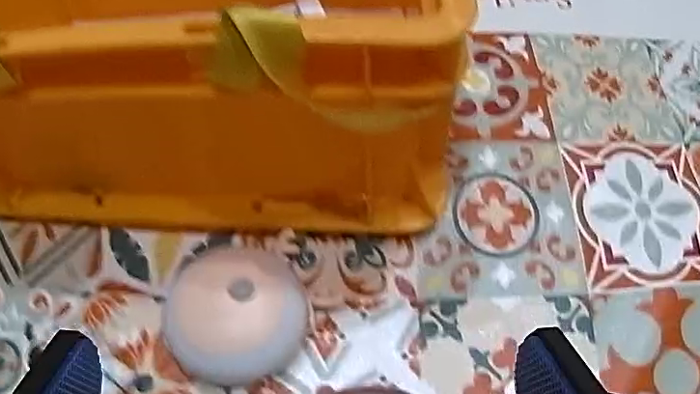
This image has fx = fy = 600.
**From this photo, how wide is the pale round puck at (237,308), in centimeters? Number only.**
7.0

